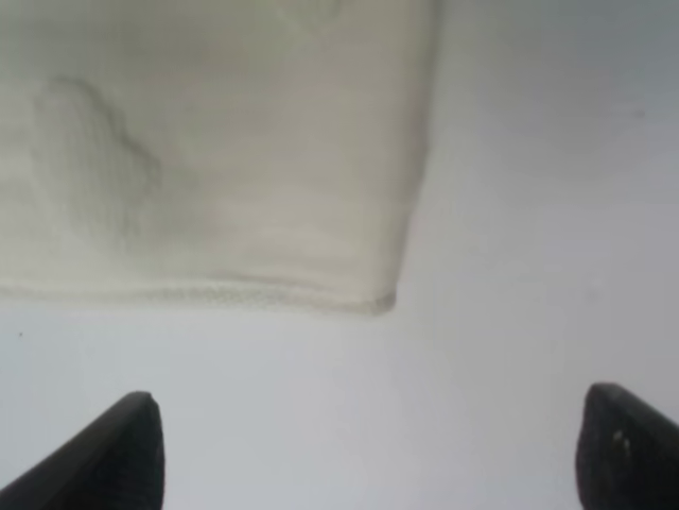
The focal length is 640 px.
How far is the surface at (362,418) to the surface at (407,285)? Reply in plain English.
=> The surface at (362,418) and the surface at (407,285) are 4.3 centimeters apart.
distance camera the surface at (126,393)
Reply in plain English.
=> The camera sees the surface at (126,393) at a depth of 16.9 centimeters.
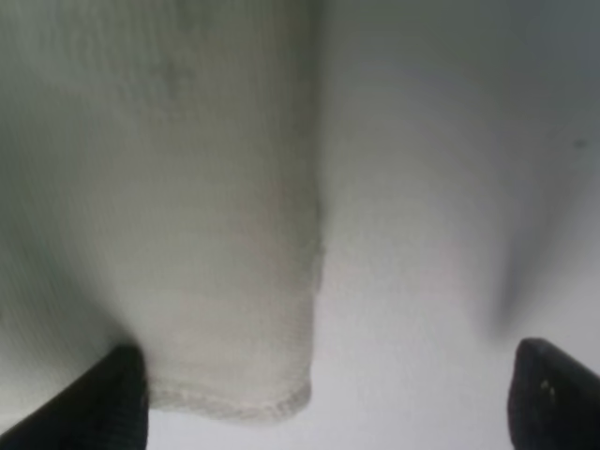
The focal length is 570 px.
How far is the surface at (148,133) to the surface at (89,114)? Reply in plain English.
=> The surface at (148,133) and the surface at (89,114) are 1.0 centimeters apart.
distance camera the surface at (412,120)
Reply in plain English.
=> The camera sees the surface at (412,120) at a depth of 10.2 centimeters.
